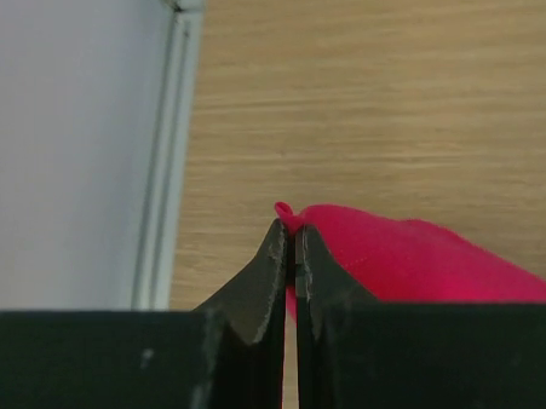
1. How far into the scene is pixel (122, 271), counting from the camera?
The camera sees pixel (122, 271) at a depth of 53.5 centimeters.
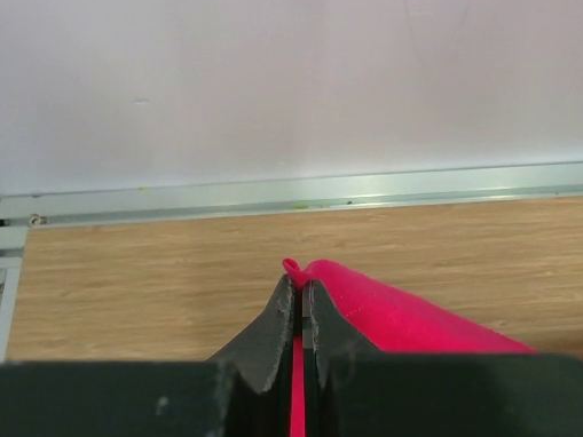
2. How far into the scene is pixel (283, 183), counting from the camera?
The camera sees pixel (283, 183) at a depth of 40.1 centimeters.
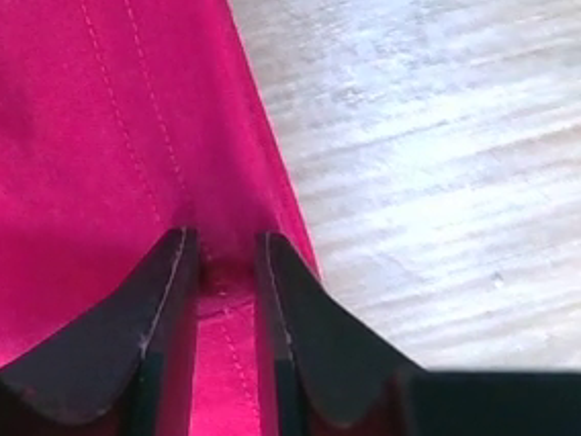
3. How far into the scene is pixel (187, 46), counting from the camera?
The camera sees pixel (187, 46) at a depth of 13.8 centimeters.
